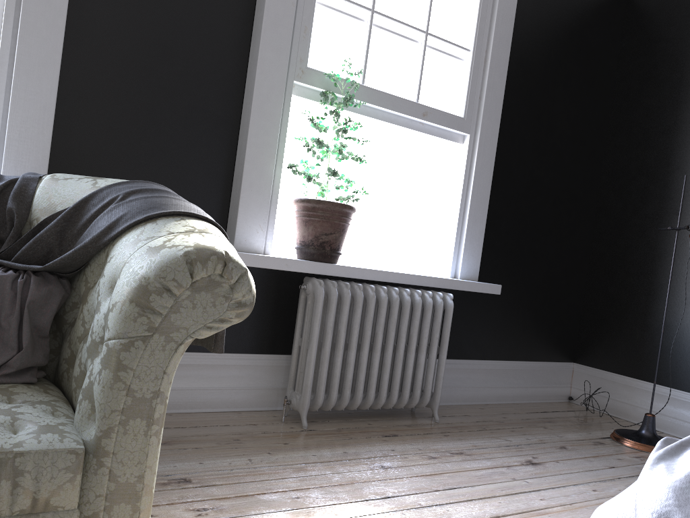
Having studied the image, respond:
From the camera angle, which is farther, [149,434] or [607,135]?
[607,135]

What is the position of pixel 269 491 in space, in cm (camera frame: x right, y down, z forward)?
(-30, 88, 238)

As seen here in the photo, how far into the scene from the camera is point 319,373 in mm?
3327

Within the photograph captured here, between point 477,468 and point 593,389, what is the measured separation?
234 centimetres

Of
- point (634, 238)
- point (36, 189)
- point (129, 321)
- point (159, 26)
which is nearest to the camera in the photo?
point (129, 321)

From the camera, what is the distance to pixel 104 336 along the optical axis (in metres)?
1.55

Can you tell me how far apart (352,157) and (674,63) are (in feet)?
9.77

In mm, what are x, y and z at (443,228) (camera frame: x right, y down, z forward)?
(718, -305, 4345)

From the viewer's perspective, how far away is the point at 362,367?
3.45 metres

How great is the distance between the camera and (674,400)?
434 centimetres

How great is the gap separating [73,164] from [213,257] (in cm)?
173

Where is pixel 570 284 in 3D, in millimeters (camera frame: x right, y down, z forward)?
(1876, 116, 4973)

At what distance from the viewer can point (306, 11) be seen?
11.0ft

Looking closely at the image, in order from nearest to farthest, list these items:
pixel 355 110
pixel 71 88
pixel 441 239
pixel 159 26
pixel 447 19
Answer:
pixel 71 88 → pixel 159 26 → pixel 355 110 → pixel 447 19 → pixel 441 239

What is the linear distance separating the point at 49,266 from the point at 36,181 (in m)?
0.49

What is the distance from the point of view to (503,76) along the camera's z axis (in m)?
4.16

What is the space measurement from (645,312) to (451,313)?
6.06 feet

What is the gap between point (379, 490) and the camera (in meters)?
2.54

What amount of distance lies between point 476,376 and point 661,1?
333cm

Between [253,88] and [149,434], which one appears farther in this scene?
[253,88]

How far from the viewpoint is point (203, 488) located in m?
2.32

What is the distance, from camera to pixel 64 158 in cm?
287

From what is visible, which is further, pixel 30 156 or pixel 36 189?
pixel 30 156
